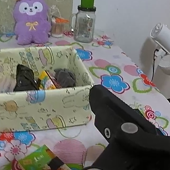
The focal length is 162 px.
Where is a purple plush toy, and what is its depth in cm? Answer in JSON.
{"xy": [31, 18], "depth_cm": 57.8}
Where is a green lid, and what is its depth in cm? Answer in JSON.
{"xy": [87, 0], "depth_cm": 56.4}
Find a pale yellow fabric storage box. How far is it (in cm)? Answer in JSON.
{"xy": [33, 110], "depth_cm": 24.2}
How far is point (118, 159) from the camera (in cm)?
4.7
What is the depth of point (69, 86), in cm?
32.1
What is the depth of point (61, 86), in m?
0.32
